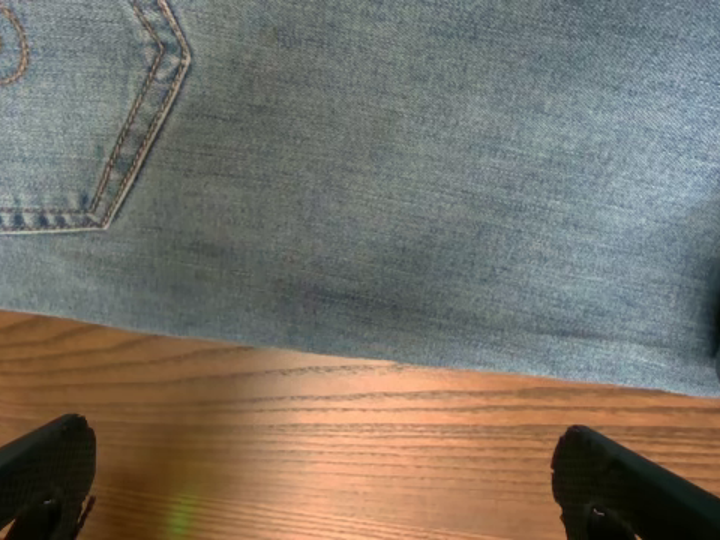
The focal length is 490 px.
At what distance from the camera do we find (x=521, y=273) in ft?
0.591

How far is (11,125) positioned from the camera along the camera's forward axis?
151mm

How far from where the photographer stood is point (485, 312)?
7.31 inches

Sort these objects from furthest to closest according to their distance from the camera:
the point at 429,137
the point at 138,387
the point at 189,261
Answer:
1. the point at 138,387
2. the point at 189,261
3. the point at 429,137

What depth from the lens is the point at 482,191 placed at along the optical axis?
165 millimetres

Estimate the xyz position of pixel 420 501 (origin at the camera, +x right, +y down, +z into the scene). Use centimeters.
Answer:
(3.0, 11.6, 24.4)

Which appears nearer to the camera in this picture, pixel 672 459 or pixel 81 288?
pixel 81 288

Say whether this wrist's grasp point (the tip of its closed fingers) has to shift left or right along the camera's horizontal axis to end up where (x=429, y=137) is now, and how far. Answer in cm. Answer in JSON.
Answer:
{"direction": "right", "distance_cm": 2.9}

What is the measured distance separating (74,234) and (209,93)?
0.074m

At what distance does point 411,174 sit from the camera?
0.535 feet

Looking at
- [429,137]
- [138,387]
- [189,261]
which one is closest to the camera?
[429,137]

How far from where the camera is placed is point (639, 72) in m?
0.147

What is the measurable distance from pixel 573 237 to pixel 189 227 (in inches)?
5.32

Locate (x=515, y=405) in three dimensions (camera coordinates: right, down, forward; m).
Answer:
(0.066, 0.058, 0.212)

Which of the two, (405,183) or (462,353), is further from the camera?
(462,353)

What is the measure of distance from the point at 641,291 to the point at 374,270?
0.318ft

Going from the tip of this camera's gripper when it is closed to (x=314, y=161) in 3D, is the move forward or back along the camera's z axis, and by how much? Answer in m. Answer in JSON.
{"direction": "forward", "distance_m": 0.066}

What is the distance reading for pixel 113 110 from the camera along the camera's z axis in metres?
0.151

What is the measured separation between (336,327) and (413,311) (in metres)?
0.030

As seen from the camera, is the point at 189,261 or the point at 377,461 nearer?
the point at 189,261

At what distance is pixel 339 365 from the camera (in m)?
0.204

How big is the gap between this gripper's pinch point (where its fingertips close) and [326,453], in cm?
14.4

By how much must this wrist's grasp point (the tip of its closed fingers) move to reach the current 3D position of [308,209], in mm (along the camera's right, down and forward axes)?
(-11, -55, 74)

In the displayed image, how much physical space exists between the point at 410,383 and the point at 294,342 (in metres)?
0.054

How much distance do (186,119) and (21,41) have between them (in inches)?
2.10

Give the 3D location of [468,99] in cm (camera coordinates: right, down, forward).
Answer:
(3.3, -5.2, 15.1)

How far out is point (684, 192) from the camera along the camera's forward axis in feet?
0.539
